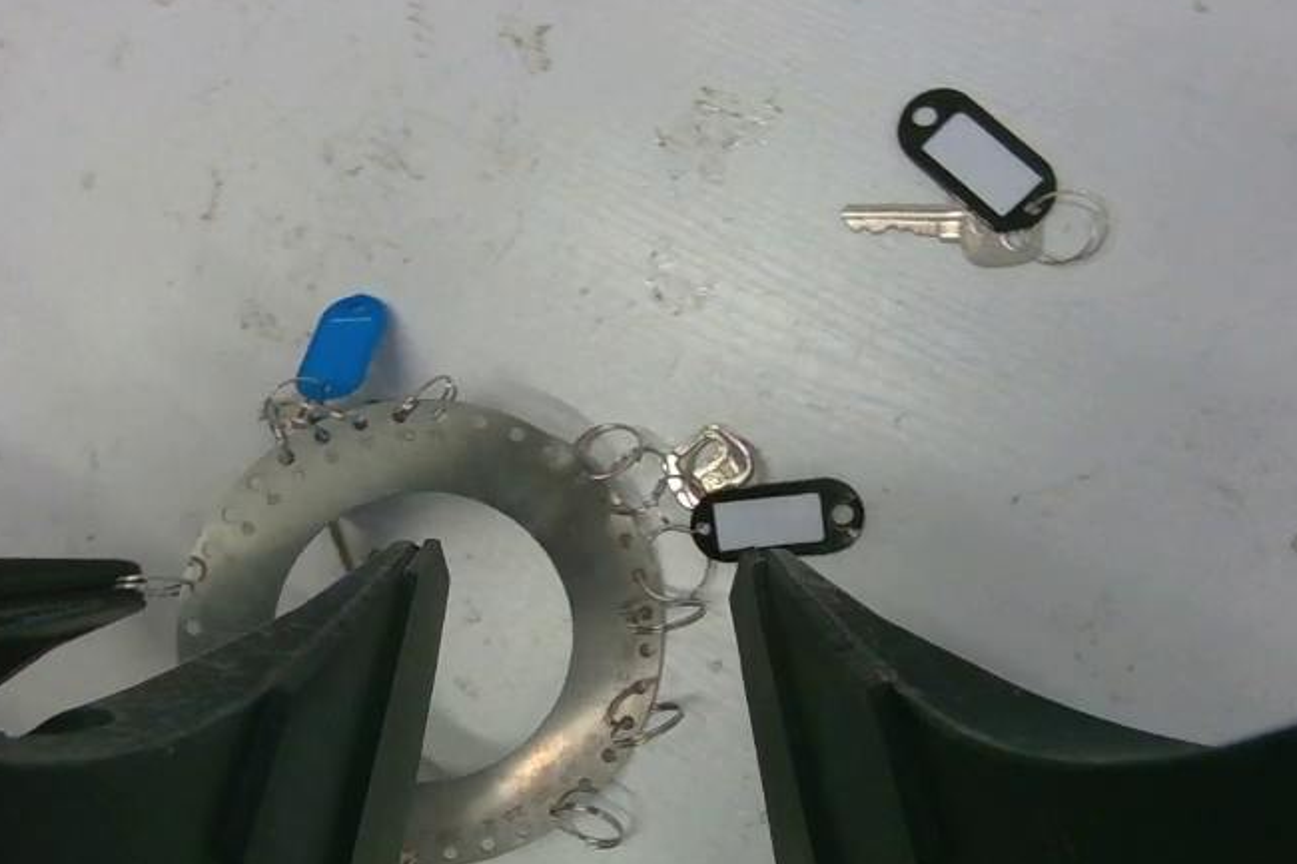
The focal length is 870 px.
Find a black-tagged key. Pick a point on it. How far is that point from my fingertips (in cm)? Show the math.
Where the fingertips would meet: at (586, 562), depth ≈ 14.9 cm
Black-tagged key: at (960, 146), depth ≈ 23.6 cm
Forward = object depth - fingertip depth = 23.6 - 14.9 = 8.7 cm
Right of the fingertips ≈ 10.1 cm
Down from the fingertips ≈ -10.3 cm
Distance = √(forward² + right² + down²) = √(8.7² + 10.1² + (-10.3)²) = 16.8 cm
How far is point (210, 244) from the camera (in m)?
0.32
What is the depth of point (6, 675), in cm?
24.1
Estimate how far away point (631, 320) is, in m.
0.27
